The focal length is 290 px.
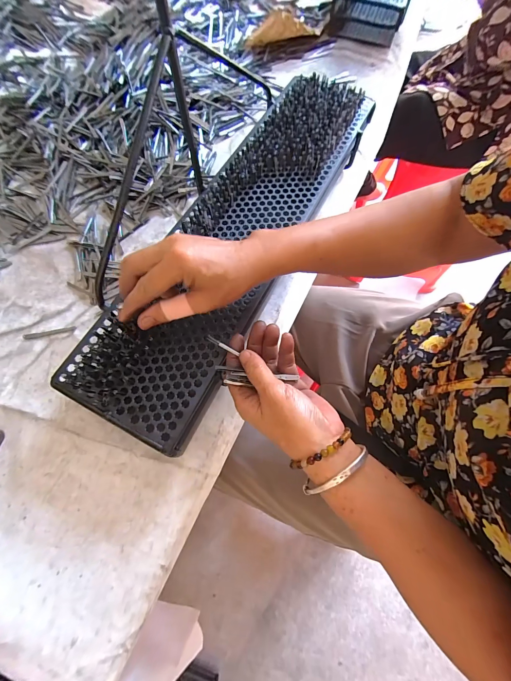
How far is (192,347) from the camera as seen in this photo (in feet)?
1.002

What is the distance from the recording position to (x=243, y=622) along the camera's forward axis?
745 millimetres

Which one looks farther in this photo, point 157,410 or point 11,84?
point 11,84

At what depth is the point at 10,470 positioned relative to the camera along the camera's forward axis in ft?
1.055

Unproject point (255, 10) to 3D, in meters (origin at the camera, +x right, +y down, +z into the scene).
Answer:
(-0.001, -0.785, 0.682)

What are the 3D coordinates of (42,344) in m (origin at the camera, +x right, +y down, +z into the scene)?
(-0.276, 0.005, 0.372)

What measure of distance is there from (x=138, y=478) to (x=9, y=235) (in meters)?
0.413

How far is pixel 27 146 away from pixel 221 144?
328 millimetres

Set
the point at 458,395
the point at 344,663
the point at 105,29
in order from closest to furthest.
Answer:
the point at 458,395 → the point at 105,29 → the point at 344,663

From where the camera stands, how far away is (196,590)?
753 mm

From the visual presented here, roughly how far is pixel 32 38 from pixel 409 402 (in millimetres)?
1003

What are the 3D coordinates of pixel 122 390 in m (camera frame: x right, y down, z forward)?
(-0.133, 0.050, 0.288)

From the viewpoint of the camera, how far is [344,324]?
1.419ft

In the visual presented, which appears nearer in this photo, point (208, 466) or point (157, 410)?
point (157, 410)

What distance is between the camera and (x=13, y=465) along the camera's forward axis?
32.2 centimetres

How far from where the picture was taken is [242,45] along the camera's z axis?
1.961 feet

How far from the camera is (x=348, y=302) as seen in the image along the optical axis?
1.463 feet

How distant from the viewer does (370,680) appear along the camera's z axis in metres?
0.714

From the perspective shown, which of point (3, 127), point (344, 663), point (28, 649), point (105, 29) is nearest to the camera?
point (28, 649)

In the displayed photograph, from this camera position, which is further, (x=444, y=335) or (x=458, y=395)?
(x=444, y=335)

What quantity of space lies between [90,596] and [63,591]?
0.027 meters

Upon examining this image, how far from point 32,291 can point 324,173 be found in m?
0.443

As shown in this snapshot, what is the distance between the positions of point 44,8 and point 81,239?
667 millimetres
